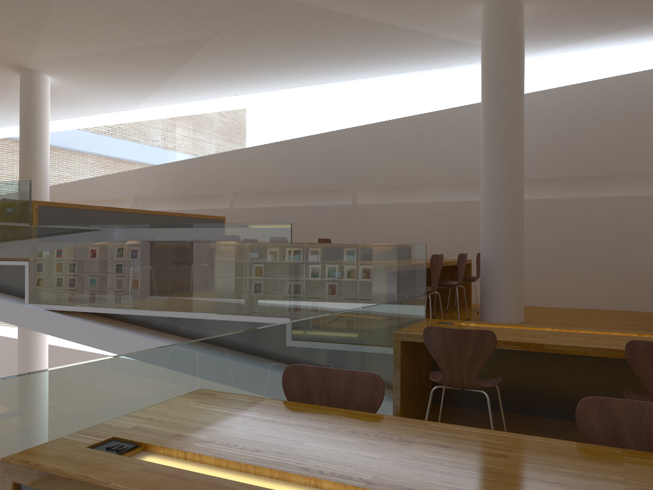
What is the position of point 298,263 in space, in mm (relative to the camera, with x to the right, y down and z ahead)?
(-221, 145, 4508)

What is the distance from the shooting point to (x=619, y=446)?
157cm

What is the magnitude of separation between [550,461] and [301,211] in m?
7.53

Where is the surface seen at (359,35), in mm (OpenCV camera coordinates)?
(401, -2559, 6909)

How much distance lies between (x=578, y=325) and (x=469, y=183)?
2883 mm

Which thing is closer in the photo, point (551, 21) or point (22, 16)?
point (551, 21)

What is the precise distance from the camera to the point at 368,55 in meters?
7.51

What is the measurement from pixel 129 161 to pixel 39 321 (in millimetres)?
5598

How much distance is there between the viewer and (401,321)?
373 cm

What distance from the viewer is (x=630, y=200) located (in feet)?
22.3

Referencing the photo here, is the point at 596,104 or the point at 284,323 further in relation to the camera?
the point at 596,104

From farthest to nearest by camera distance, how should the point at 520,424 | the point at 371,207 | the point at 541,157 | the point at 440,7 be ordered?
the point at 371,207, the point at 541,157, the point at 440,7, the point at 520,424

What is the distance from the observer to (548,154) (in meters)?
7.20

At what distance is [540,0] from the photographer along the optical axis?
18.8 feet

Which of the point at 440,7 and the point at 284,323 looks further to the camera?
the point at 440,7

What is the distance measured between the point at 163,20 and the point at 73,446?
6.30 meters

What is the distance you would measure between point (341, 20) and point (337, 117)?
7.22 ft

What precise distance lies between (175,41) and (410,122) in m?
3.35

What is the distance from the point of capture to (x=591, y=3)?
5.75m

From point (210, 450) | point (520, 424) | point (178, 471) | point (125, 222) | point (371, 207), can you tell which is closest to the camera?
point (178, 471)

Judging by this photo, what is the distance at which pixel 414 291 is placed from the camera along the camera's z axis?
416 cm

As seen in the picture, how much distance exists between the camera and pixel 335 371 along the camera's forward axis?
1.97 m

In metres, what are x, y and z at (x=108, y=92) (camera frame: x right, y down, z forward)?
(-3.66, -2.56, 9.51)
